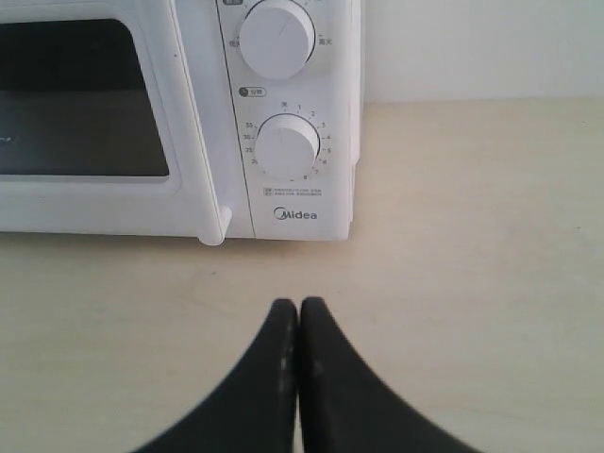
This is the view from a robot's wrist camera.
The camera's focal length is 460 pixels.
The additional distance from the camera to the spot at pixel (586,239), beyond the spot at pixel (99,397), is 9 cm.
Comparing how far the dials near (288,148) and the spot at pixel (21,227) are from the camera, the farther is the spot at pixel (21,227).
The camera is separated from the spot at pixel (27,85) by 36 cm.
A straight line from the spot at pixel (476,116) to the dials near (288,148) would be 37 cm long.
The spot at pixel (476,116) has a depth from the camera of 61 cm.
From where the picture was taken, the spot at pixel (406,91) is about 65 cm away.
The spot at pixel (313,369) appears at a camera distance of 8 cm.
